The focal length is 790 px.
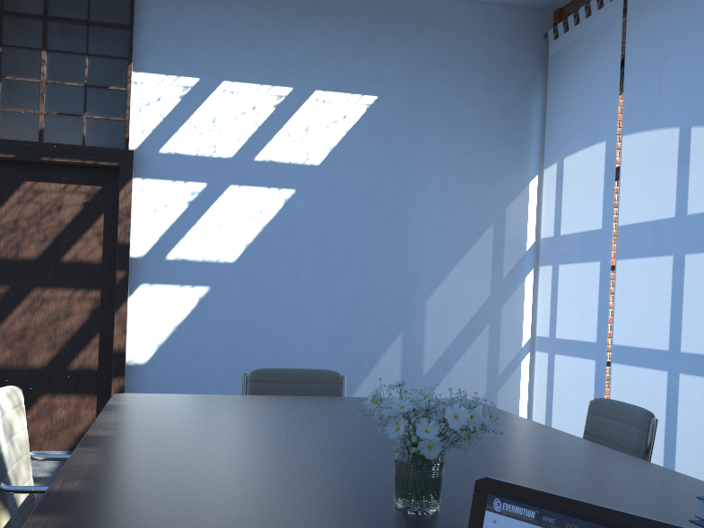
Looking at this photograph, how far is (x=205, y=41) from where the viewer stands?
666 cm

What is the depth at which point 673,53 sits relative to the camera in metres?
5.34

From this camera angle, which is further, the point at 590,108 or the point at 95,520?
the point at 590,108

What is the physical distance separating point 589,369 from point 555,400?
2.04 ft

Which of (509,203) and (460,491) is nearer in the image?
(460,491)

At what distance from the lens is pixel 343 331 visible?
6.80 metres

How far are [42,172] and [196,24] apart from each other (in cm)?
173

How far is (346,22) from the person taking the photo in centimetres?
691

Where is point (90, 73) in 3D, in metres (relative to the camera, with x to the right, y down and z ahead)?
(-2.07, -1.51, 6.41)

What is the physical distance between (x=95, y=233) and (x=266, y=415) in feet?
12.3

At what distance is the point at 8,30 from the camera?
629cm

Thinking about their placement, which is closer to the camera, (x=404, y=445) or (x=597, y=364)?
(x=404, y=445)

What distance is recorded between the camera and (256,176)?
6.70 metres

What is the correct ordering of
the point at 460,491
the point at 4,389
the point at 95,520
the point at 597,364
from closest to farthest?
1. the point at 95,520
2. the point at 460,491
3. the point at 4,389
4. the point at 597,364

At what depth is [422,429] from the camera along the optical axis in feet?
5.66

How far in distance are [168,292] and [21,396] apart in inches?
138

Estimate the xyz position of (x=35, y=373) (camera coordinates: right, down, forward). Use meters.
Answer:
(-2.53, 0.87, 6.32)

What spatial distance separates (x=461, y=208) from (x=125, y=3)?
3.25m

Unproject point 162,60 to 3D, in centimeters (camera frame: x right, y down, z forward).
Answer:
(-154, -165, 658)

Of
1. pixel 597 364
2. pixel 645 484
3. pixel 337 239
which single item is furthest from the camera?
pixel 337 239

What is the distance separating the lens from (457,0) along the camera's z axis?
7137 millimetres

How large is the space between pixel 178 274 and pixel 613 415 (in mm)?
4153

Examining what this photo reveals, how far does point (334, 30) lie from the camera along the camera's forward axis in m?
6.89
